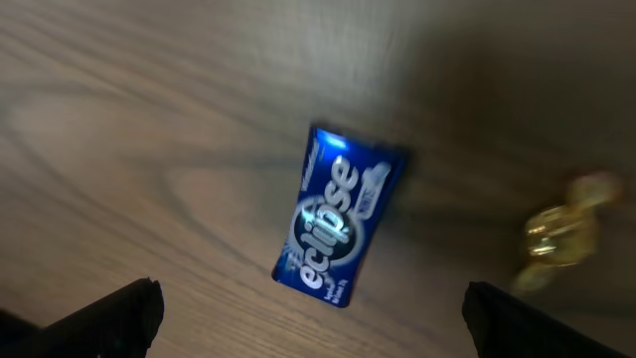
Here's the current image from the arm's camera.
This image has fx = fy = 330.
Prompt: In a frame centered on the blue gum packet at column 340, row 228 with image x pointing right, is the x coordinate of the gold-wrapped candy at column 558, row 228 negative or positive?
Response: positive

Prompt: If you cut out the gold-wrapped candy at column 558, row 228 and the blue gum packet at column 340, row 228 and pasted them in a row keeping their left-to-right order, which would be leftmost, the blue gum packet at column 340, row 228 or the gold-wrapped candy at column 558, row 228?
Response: the blue gum packet

